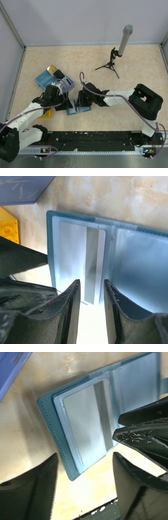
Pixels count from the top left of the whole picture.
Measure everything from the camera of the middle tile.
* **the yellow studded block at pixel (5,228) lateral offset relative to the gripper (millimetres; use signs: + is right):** -134
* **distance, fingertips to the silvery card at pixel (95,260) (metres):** 0.022
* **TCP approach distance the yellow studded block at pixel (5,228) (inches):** 4.1
